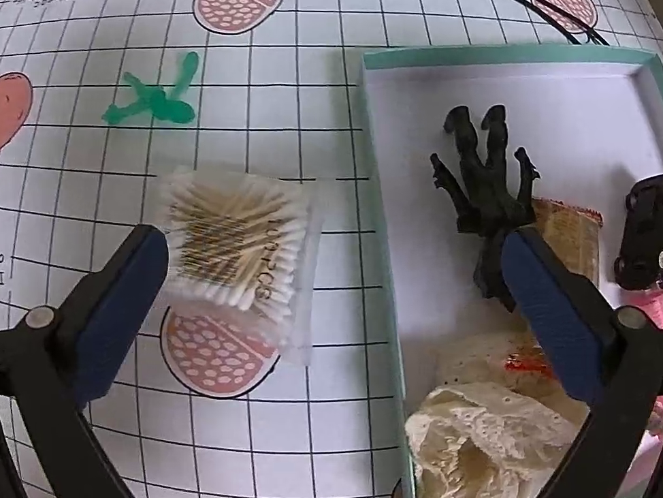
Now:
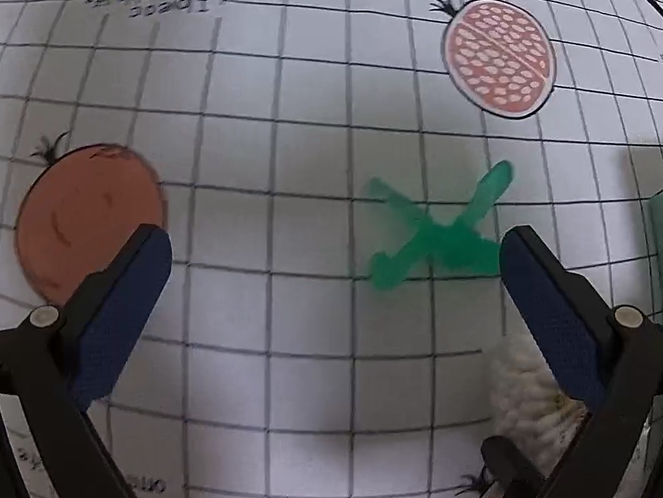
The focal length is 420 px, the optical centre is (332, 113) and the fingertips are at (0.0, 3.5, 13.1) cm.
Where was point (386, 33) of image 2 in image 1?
out of view
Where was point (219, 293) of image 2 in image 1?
[46, 139]
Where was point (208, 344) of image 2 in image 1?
[36, 166]
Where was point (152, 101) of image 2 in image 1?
[35, 48]
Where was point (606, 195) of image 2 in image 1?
[305, 81]
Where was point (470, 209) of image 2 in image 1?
[177, 87]
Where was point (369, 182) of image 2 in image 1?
[127, 76]
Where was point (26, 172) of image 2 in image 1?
out of view
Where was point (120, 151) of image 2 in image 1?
[18, 75]
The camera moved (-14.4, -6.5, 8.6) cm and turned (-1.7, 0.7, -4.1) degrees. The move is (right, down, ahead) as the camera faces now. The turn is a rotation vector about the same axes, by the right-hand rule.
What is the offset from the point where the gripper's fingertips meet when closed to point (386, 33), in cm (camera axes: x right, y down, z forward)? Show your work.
In image 1: out of view, so can't triangulate
Estimated depth ≈ 18.5 cm
Right of the camera = (x − centre x) × depth ÷ focal length = (386 − 332) × 18.5 ÷ 420 = 2.4 cm
Down from the camera = (y − centre y) × depth ÷ focal length = (33 − 113) × 18.5 ÷ 420 = -3.5 cm
From the fingertips = (right, down, depth) − fingertips = (2.4, -3.5, 18.5) − (0.0, 3.5, 13.1) = (2.4, -7.0, 5.4) cm
Between the fingers? no
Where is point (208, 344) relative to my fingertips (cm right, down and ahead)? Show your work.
In image 1: (36, 166)
Lens distortion: too large to triangulate
Estimated depth ≈ 12.3 cm
Right of the camera ≈ -4.2 cm
Down from the camera ≈ 7.9 cm
From the fingertips = (right, down, depth) − fingertips = (-4.2, 7.9, 12.3) − (0.0, 3.5, 13.1) = (-4.2, 4.4, -0.8) cm
Between the fingers? no
